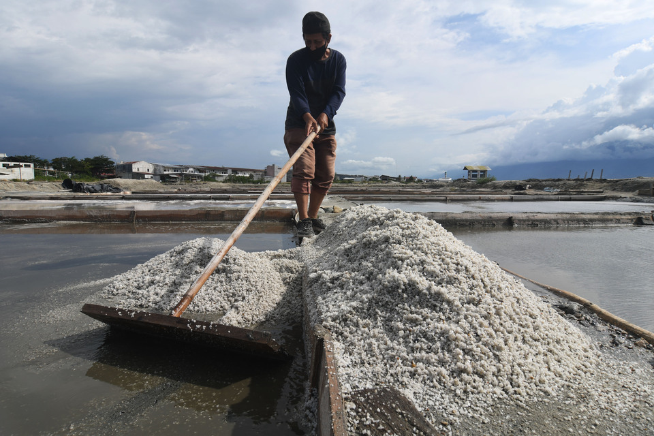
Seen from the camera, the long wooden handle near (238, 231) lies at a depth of 7 ft.
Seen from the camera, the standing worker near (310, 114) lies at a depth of 11 ft.
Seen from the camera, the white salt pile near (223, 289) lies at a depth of 7 ft.
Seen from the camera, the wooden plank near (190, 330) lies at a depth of 5 ft.
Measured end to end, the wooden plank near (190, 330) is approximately 3 ft.
